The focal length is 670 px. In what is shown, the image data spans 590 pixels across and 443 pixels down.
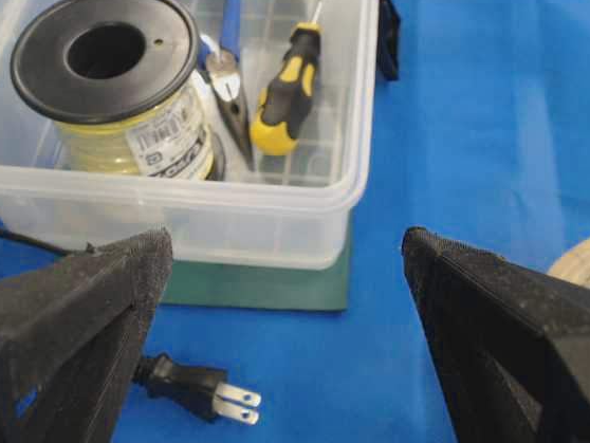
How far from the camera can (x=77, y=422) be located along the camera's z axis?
12.4 centimetres

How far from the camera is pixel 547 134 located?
38.6 cm

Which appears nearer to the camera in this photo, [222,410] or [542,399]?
[542,399]

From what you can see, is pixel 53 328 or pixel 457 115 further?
pixel 457 115

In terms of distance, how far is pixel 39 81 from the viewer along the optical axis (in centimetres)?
27.6

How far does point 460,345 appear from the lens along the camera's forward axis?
0.448ft

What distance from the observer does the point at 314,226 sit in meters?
0.29

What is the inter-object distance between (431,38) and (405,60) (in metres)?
0.03

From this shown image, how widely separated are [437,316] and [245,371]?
0.599ft

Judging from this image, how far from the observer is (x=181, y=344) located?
0.32 m

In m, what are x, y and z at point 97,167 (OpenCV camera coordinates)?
(-0.088, -0.024, 0.298)

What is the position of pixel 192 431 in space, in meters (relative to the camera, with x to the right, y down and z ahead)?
(-0.045, 0.093, 0.296)

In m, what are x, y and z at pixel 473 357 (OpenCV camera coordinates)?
(0.035, 0.027, 0.134)

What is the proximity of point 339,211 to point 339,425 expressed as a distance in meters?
0.10

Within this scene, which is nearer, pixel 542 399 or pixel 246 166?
pixel 542 399

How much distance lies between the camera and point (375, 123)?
39.0cm

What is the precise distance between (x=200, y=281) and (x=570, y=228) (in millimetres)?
193

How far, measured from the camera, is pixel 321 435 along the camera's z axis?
296mm

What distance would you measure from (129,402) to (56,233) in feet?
0.29

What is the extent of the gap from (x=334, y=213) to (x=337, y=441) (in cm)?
10.3

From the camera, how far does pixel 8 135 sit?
318 mm
